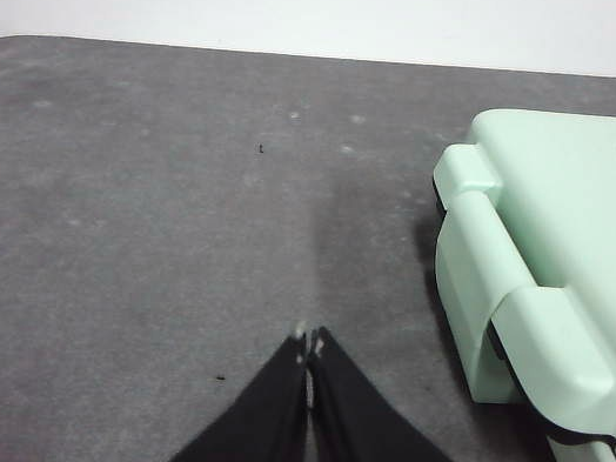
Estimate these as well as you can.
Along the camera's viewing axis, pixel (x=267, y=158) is 442 millimeters out.
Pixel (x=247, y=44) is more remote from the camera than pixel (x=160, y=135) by 215 millimeters.
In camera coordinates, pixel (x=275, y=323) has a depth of 288 millimeters.
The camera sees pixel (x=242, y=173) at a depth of 418 millimeters.
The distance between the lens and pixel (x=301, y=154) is 453 millimeters.
